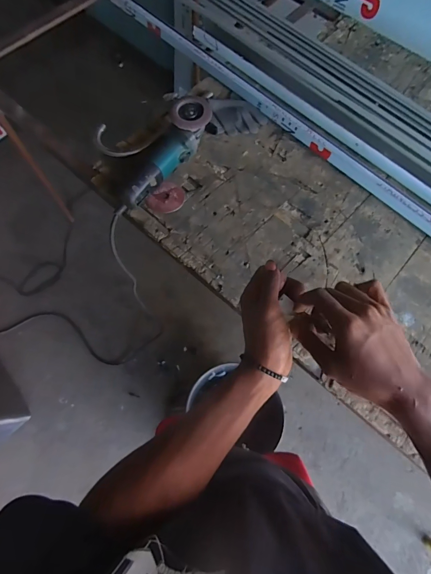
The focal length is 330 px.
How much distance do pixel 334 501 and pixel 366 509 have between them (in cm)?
11.4

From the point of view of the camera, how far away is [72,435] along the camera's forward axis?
4.371ft

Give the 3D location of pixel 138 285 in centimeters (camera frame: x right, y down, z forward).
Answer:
(-34.2, -0.5, 145.0)

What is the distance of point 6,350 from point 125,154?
105.7cm

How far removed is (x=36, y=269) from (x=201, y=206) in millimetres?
1143

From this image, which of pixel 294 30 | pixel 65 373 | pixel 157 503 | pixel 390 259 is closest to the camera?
pixel 157 503

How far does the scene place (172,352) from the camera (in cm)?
142.2

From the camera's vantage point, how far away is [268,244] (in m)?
0.720

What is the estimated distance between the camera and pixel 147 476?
0.330 meters

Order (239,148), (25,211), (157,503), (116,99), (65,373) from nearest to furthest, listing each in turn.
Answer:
(157,503)
(239,148)
(65,373)
(25,211)
(116,99)

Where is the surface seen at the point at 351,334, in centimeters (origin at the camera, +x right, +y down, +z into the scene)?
(12.9, 4.5, 30.9)

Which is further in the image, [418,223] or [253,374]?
[418,223]

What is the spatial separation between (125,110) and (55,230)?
1021 millimetres

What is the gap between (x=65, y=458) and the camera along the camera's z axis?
4.313ft

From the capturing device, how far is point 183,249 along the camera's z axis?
70.7 centimetres

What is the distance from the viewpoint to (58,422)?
1.339 m

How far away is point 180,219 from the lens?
2.406ft

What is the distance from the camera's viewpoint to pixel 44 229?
1.561 m

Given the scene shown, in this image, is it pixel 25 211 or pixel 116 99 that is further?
pixel 116 99

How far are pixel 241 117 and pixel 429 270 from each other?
0.573 m

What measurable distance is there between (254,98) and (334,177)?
0.290m

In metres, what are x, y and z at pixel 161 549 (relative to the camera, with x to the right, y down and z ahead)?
(-0.044, 0.216, 0.268)
